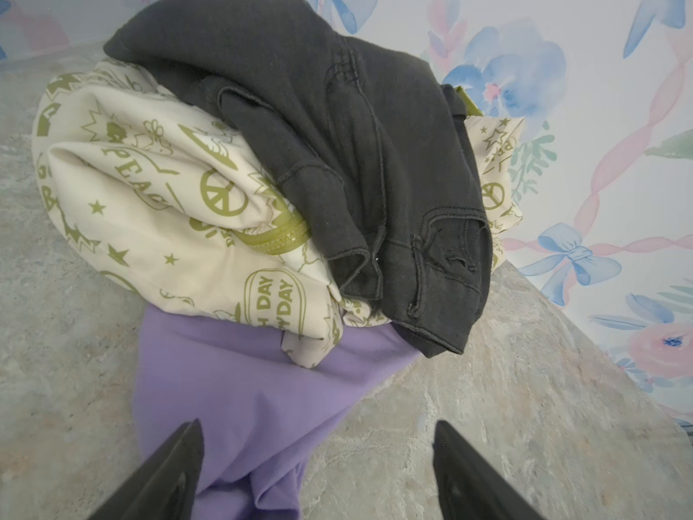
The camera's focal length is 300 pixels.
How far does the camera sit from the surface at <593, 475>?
The camera is separated from the surface at <593, 475> by 0.41 metres.
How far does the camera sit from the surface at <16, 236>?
The camera is separated from the surface at <16, 236> by 0.16 metres.
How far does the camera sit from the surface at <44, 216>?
The camera is separated from the surface at <44, 216> by 0.17 metres.
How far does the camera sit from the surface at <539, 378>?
The camera is separated from the surface at <539, 378> by 0.44 metres.
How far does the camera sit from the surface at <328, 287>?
The camera is separated from the surface at <328, 287> by 0.19 metres.
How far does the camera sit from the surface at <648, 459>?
The camera is separated from the surface at <648, 459> by 0.52 metres.
